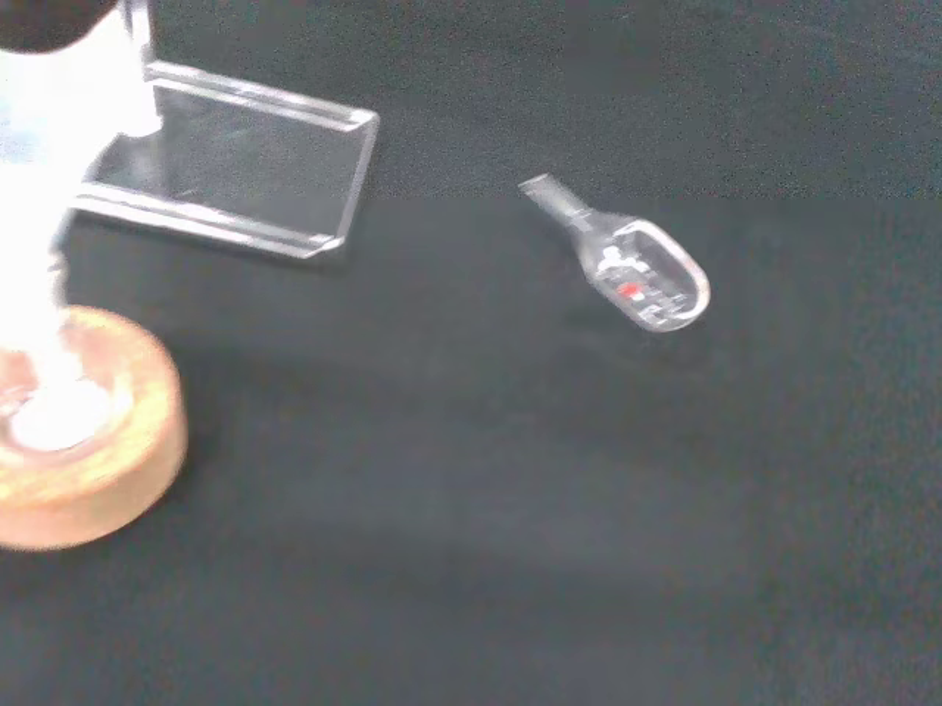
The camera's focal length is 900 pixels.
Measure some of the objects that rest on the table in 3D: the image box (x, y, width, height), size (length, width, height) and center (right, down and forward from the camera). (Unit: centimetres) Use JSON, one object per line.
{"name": "clear plastic scoop", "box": [520, 175, 191, 157], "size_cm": [10.3, 3.0, 2.6], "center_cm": [6.3, -5.0, 41.3]}

